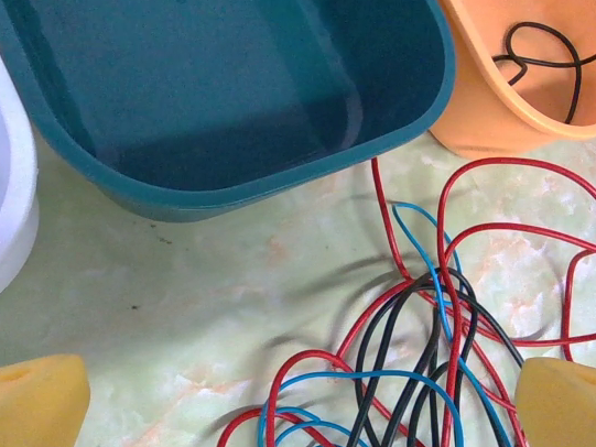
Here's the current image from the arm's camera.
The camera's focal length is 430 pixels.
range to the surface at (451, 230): 9 inches
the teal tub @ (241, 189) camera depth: 5 inches
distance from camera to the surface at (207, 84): 8 inches
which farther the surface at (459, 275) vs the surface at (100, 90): the surface at (459, 275)
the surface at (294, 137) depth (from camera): 9 inches
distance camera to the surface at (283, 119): 9 inches
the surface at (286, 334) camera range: 8 inches
